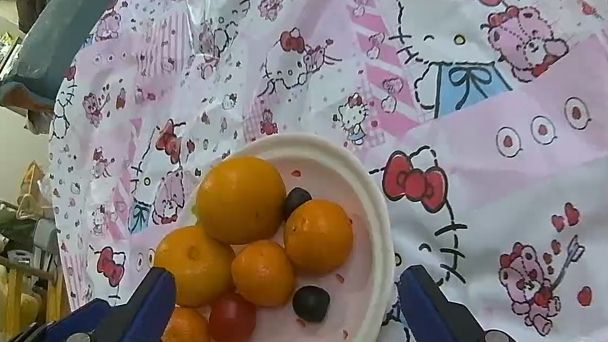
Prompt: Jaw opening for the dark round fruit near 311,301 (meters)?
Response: 0.022 meters.

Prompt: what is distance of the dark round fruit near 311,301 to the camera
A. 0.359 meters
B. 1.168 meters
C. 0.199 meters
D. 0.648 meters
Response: C

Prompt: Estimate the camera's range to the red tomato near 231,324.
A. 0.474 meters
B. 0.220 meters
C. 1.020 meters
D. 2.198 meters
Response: B

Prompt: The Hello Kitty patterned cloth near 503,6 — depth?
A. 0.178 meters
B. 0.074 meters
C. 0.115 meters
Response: A

